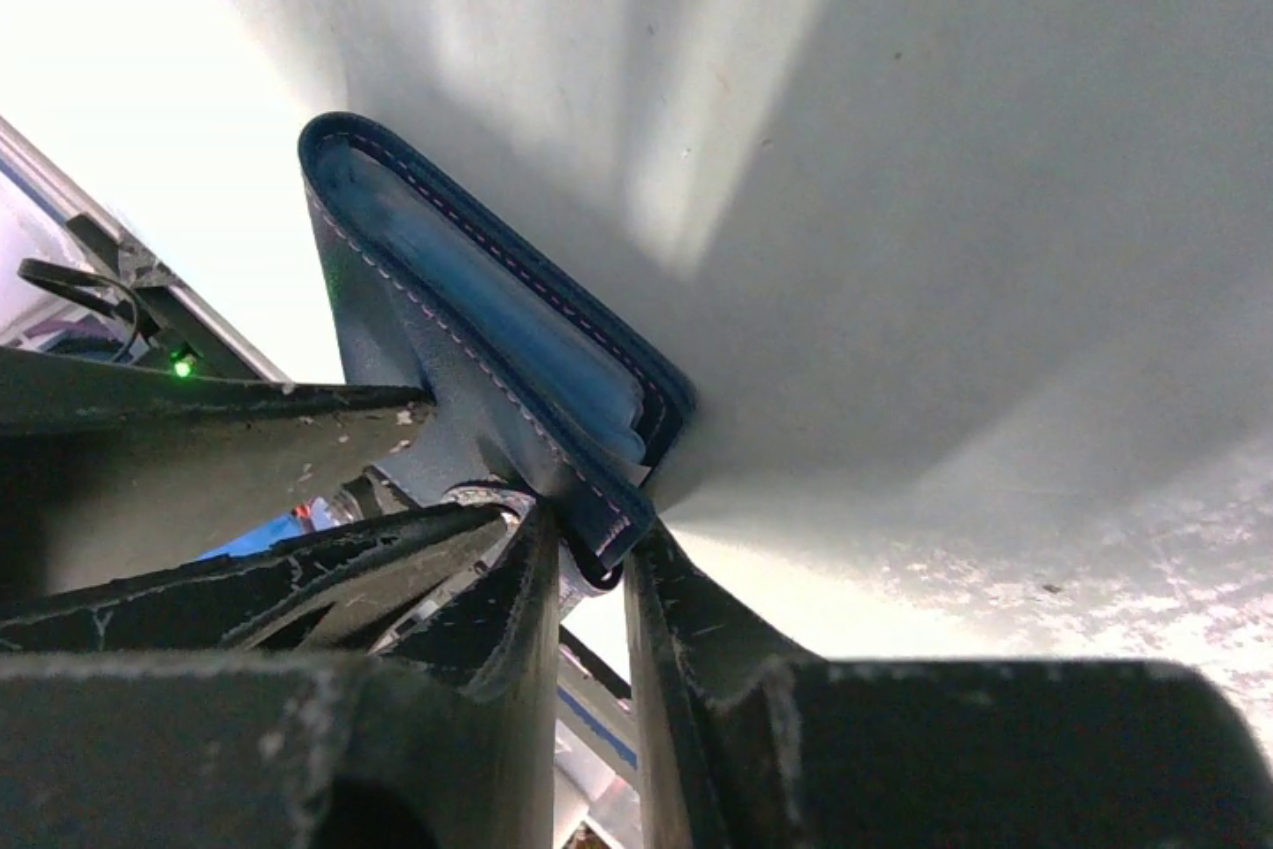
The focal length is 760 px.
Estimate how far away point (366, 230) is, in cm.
11.4
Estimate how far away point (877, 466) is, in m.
0.093
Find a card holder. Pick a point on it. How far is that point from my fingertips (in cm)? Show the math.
Where the fingertips would meet: pixel (595, 516), depth ≈ 14.9 cm
Card holder: pixel (469, 322), depth ≈ 11.1 cm
Ahead = object depth − fingertip depth = 11.1 − 14.9 = -3.8 cm
Right of the fingertips ≈ -1.8 cm
Down from the fingertips ≈ -3.2 cm
Total distance = √(ahead² + right² + down²) = √((-3.8)² + (-1.8)² + (-3.2)²) = 5.3 cm
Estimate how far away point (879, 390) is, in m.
0.083
